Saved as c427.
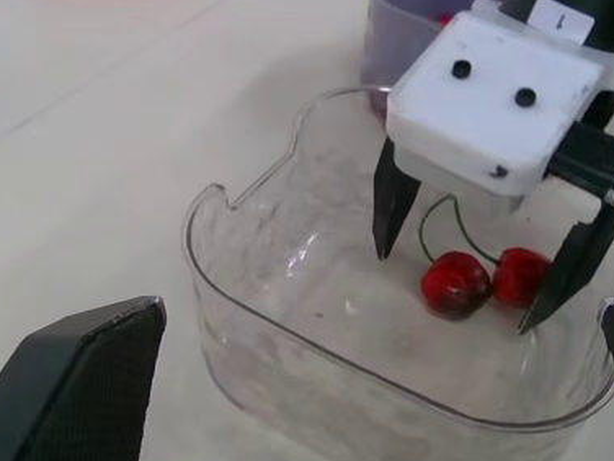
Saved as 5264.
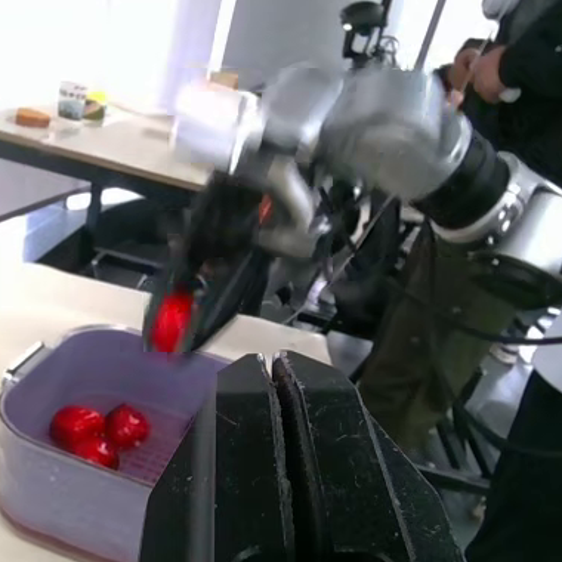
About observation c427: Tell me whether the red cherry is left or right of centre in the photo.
Right.
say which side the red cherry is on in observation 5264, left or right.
Left.
